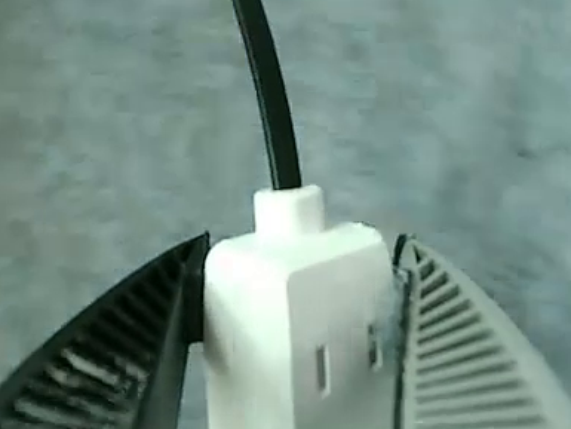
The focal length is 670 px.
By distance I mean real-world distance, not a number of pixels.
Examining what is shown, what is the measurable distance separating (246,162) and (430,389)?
0.087 meters

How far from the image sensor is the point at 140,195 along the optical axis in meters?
0.180

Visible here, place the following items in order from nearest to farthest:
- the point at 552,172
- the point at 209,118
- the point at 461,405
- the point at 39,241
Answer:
1. the point at 461,405
2. the point at 552,172
3. the point at 209,118
4. the point at 39,241

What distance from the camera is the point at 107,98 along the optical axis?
0.180m

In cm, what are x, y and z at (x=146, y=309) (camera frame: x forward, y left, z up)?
(10.8, 2.2, -1.5)

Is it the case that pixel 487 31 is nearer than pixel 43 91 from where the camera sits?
Yes

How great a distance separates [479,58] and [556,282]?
4.9 centimetres

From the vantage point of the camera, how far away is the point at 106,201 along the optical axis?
0.185m

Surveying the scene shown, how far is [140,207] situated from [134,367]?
0.293 feet

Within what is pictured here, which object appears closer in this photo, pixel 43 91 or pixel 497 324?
pixel 497 324

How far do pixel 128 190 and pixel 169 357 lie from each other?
8.6cm

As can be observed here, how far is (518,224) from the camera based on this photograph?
5.59 inches

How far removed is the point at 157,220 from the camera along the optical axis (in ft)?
0.586

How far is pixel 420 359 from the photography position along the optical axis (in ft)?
0.318

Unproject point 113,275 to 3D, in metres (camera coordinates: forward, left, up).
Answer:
(0.187, 0.048, -0.017)

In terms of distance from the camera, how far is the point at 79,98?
18.4cm

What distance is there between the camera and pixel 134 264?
183mm
